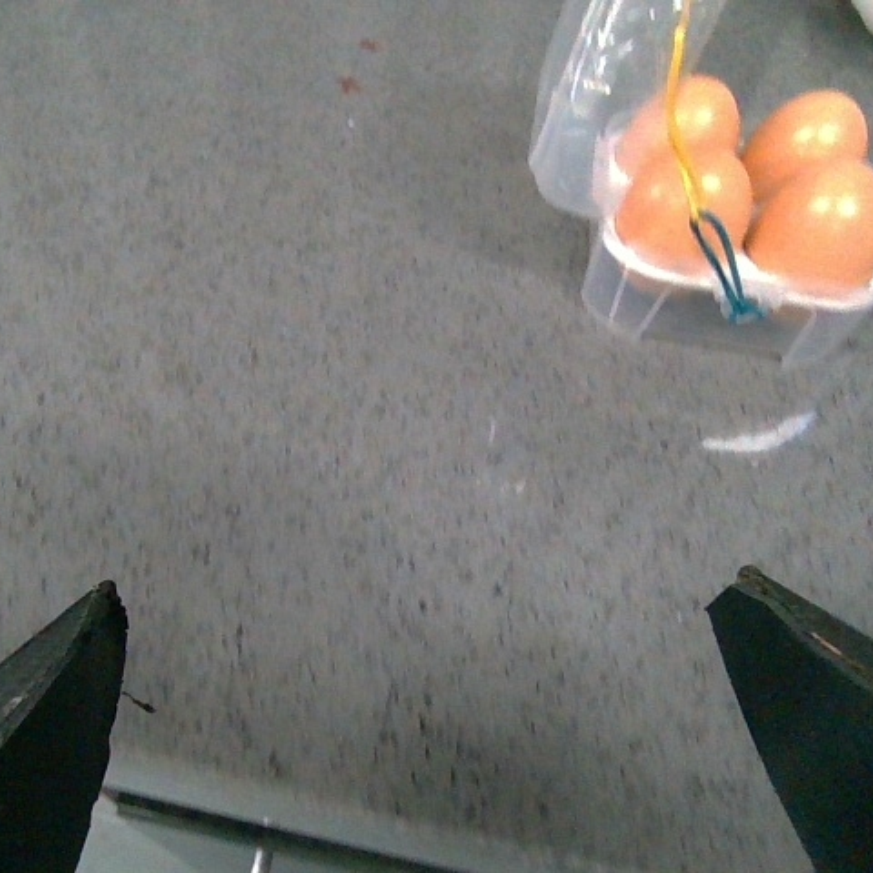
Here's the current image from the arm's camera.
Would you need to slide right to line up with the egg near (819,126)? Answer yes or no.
Yes.

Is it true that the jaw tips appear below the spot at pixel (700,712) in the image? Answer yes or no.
No.

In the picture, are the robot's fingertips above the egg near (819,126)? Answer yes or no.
No.

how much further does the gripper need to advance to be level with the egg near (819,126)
7.7 inches more.

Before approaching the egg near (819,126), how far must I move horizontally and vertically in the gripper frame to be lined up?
It's 6.1 inches to the right and 1.6 inches up in the gripper's frame.

